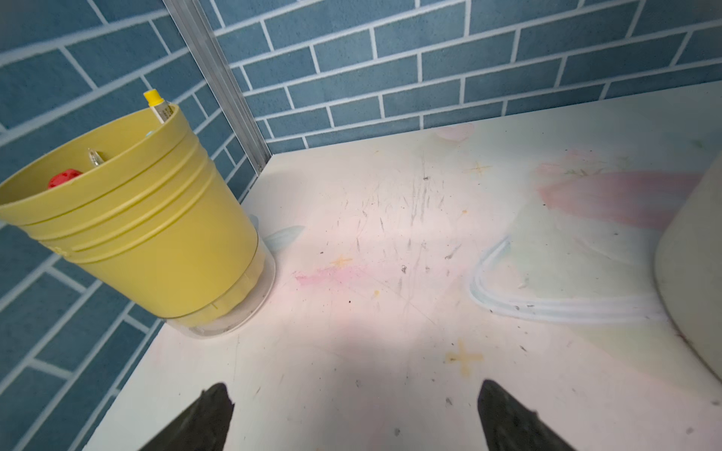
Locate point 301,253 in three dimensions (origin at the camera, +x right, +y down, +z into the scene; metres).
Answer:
(-0.058, 0.013, 0.284)

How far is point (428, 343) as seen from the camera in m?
0.189

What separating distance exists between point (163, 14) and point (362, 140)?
31.6 cm

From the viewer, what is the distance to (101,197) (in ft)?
0.455

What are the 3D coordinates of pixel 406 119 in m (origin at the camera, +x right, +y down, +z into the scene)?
(0.089, -0.190, 0.420)

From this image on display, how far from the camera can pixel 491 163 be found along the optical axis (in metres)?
0.307

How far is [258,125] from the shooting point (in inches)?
17.80

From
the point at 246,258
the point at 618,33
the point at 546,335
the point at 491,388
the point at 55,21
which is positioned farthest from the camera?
the point at 618,33

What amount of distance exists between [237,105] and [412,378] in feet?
1.504

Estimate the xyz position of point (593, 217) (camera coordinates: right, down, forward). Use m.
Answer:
(0.215, -0.020, 0.225)

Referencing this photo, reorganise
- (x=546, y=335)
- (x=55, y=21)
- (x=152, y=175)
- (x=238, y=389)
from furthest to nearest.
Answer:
1. (x=55, y=21)
2. (x=238, y=389)
3. (x=546, y=335)
4. (x=152, y=175)

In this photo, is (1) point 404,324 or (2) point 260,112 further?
(2) point 260,112

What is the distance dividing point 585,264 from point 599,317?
43 millimetres

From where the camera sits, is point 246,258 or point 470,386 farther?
point 246,258

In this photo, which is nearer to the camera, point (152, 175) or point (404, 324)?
point (152, 175)

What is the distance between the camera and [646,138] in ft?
0.891

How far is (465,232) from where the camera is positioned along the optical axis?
9.76 inches

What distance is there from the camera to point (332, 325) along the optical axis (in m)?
0.217

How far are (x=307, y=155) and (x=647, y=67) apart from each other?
1.587ft

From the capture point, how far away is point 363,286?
235mm

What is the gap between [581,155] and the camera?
27.8 cm

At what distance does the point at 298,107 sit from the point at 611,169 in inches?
16.52

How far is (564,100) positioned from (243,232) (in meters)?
0.470
